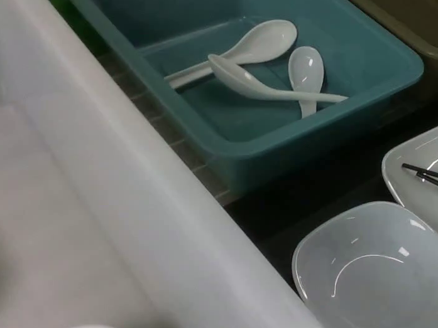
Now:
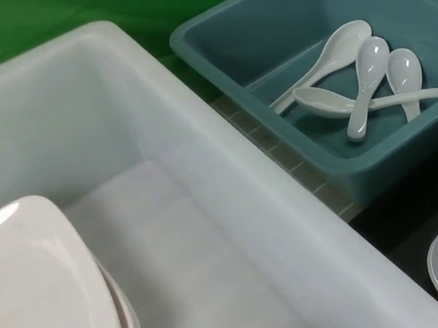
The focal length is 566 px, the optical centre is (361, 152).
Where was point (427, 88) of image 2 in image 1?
[326, 92]
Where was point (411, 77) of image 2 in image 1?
[312, 77]
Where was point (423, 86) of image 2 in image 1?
[323, 88]
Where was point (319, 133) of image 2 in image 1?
[210, 112]
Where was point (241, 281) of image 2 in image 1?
[90, 250]
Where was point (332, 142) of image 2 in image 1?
[220, 123]
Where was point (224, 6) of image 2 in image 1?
out of view
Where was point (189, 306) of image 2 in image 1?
[24, 268]
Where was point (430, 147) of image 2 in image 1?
[317, 147]
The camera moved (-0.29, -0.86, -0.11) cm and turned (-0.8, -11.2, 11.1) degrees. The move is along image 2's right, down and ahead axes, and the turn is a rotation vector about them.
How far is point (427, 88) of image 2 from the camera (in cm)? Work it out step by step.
In image 1: (326, 92)
Lens distortion: small
Without the rotation = (326, 92) rotated by (0.8, 11.2, -11.1) degrees = (425, 81)
Shift in y = 81 - 88 = -7 px, too small to triangulate
Depth by eye ≈ 61.7 cm
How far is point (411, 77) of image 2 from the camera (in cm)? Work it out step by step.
In image 1: (312, 77)
Lens distortion: small
Without the rotation = (312, 77) rotated by (0.8, 11.2, -11.1) degrees = (408, 69)
Shift in y = 69 - 77 = -8 px, too small to triangulate
Depth by eye ≈ 61.1 cm
